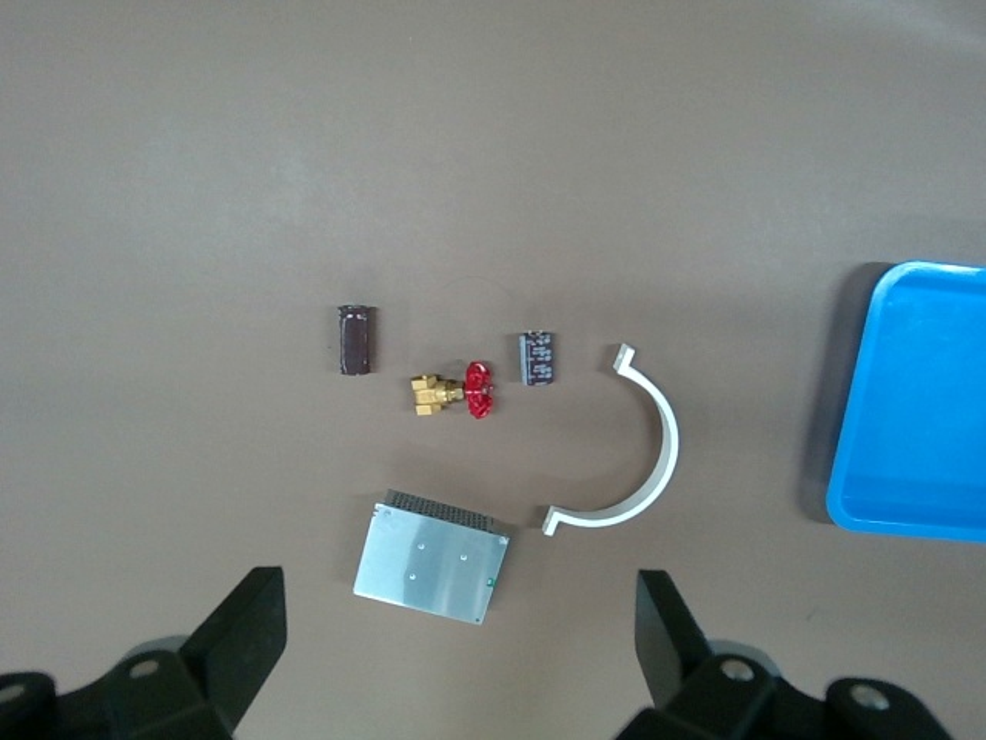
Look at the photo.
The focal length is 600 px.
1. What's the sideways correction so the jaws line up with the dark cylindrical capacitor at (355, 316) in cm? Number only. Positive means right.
-11.9
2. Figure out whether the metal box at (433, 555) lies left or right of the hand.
left
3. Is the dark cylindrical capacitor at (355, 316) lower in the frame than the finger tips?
no
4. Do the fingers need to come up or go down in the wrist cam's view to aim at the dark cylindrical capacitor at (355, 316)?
up
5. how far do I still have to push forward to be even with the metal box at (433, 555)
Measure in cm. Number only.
39.3
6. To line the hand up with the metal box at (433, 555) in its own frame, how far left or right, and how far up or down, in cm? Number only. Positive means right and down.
[-5.2, 14.3]
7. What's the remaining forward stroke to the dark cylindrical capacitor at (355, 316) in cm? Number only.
38.2
